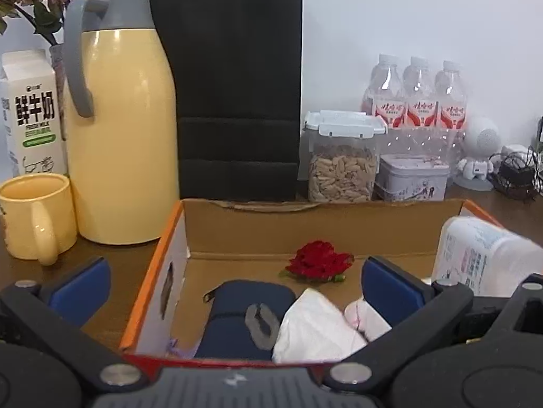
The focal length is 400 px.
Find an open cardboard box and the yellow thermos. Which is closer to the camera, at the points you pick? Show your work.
Open cardboard box: pixel (162, 275), depth ≈ 29.2 cm
Yellow thermos: pixel (121, 137), depth ≈ 41.8 cm
Depths: 29.2 < 41.8
Answer: open cardboard box
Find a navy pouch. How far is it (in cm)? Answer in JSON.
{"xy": [235, 314], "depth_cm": 27.4}
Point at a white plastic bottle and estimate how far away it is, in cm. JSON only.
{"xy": [485, 259], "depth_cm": 21.2}
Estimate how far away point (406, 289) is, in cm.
10.6
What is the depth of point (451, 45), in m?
0.624
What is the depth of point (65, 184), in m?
0.436
